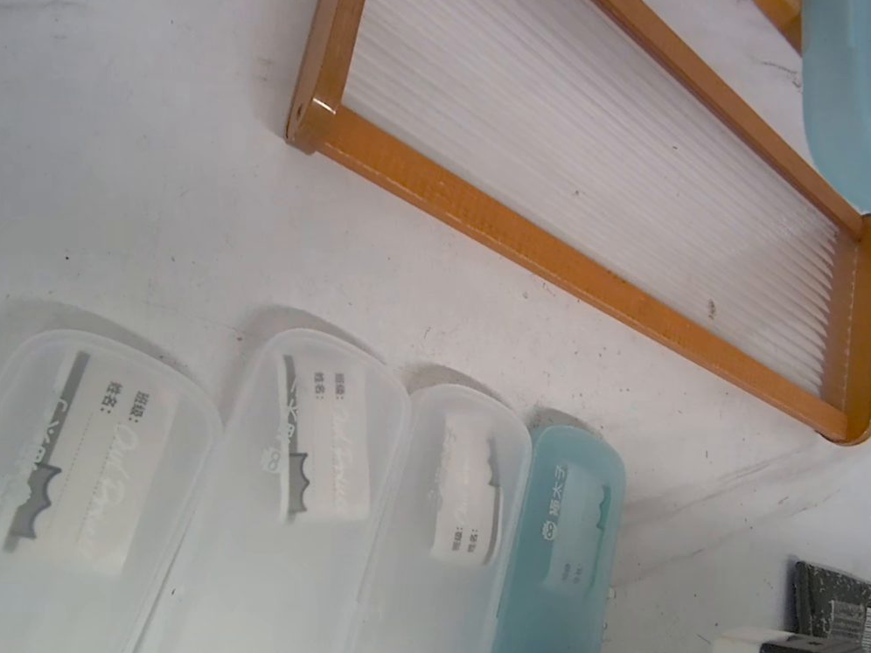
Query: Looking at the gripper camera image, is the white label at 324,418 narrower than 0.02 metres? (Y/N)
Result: N
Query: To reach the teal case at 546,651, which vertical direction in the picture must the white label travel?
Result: down
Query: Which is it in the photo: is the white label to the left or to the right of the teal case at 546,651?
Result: left
